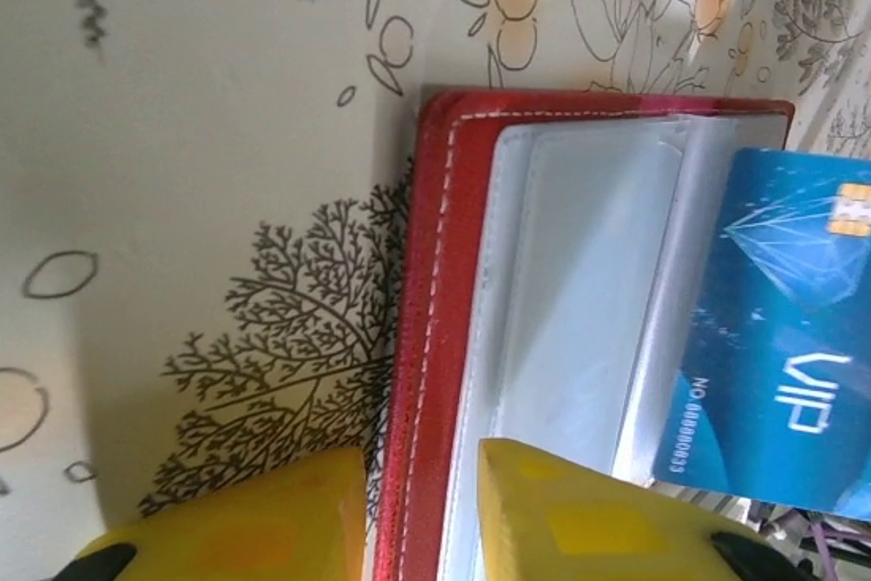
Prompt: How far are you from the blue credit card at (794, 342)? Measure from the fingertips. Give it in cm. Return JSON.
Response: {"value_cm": 9.8}

